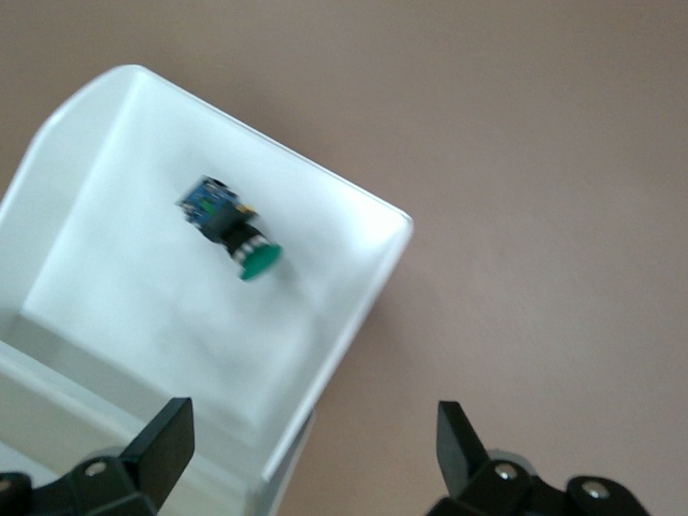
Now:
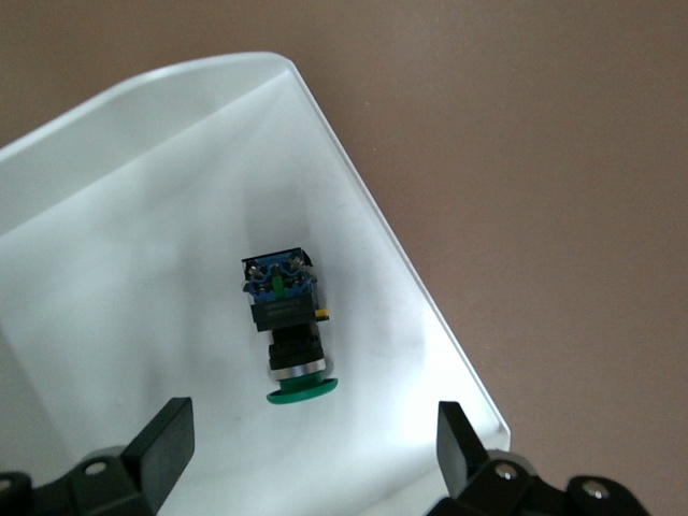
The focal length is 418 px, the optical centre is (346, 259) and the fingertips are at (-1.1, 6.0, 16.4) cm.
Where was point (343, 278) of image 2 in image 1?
[254, 184]
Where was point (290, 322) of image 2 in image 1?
[227, 224]
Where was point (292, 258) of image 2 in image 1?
[207, 186]
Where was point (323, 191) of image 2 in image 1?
[209, 137]
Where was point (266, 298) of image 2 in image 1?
[205, 219]
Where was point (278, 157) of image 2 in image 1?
[169, 132]
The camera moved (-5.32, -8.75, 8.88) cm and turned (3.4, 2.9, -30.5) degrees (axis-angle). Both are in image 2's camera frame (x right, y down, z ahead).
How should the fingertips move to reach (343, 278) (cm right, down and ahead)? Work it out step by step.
Match in image 1: (254, 184)
Lens distortion: small
With the camera's turn undone = (254, 184) rotated by (-3.4, -2.9, 30.5) degrees = (278, 166)
Parallax in y = 166 - 278 = -112 px
Pixels from centre = 166 - 259 = -93 px
Depth = (focal length * move down - pixels from centre * move ahead) / parallax = (418 * (-8.75) - (-93) * 8.88) / (-112) = (-3657.5 - (-825.84)) / (-112) = -2831.66 / (-112) = 25.3 cm
Right of the camera = (x - centre x) * depth / focal length = (343 - 346) * 25.3 / 418 = -0.2 cm
Down from the camera = (y - centre y) * depth / focal length = (278 - 259) * 25.3 / 418 = 1.1 cm
Offset = (right, down, depth) - fingertips = (-0.2, 1.1, 25.3) - (-1.1, 6.0, 16.4) = (0.9, -4.9, 8.9) cm
Would the fingertips close on that exact spot? no
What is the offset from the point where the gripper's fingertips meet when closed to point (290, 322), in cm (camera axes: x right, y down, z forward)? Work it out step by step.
Match in image 1: (227, 224)
Lens distortion: small
With the camera's turn undone = (227, 224) rotated by (-3.4, -2.9, 30.5) degrees = (234, 186)
Parallax in y = 186 - 322 = -136 px
Pixels from centre = 186 - 259 = -73 px
Depth = (focal length * move down - pixels from centre * move ahead) / parallax = (418 * (-8.75) - (-73) * 8.88) / (-136) = (-3657.5 - (-648.24)) / (-136) = -3009.26 / (-136) = 22.1 cm
Right of the camera = (x - centre x) * depth / focal length = (290 - 346) * 22.1 / 418 = -3.0 cm
Down from the camera = (y - centre y) * depth / focal length = (322 - 259) * 22.1 / 418 = 3.3 cm
Offset = (right, down, depth) - fingertips = (-3.0, 3.3, 22.1) - (-1.1, 6.0, 16.4) = (-1.9, -2.7, 5.7) cm
Would the fingertips close on that exact spot? no
